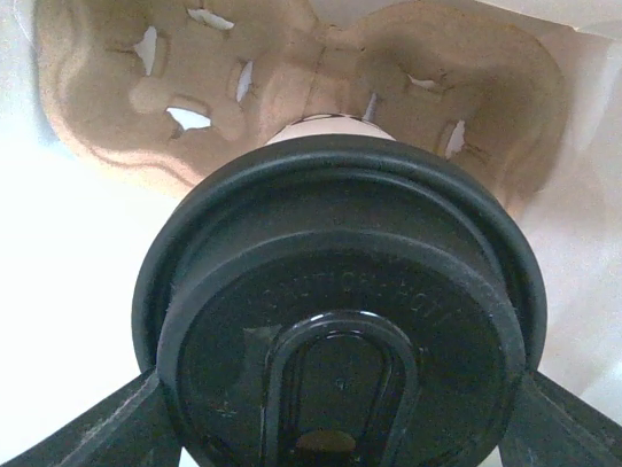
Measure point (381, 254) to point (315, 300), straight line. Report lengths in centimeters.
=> 1.3 cm
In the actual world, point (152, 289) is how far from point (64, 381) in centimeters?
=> 13.2 cm
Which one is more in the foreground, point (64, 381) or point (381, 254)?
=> point (381, 254)
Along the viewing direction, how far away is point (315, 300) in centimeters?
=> 7.4 cm
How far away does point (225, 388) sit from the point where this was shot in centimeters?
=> 8.2 cm
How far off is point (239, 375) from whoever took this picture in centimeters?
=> 8.1 cm
